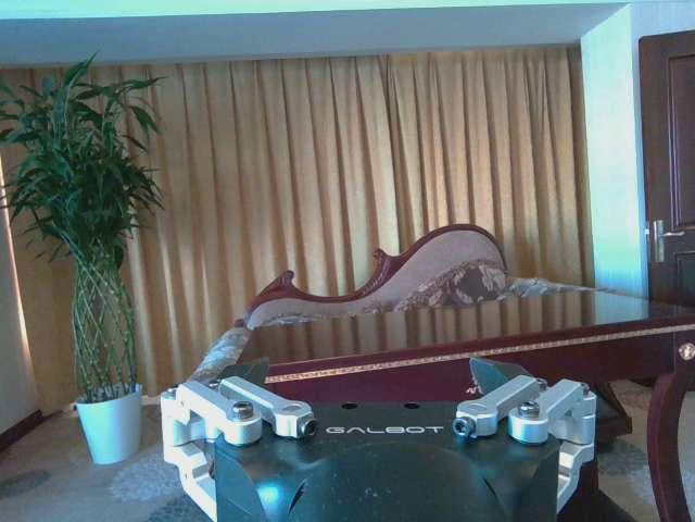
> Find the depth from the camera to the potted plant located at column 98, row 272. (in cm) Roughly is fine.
226 cm
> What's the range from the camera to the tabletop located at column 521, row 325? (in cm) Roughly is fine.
112 cm
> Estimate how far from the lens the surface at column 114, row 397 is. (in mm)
2327 mm
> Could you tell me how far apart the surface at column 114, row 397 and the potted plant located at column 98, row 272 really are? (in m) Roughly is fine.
0.69 m
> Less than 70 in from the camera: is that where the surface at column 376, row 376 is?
yes
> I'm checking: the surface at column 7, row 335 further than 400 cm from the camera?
no
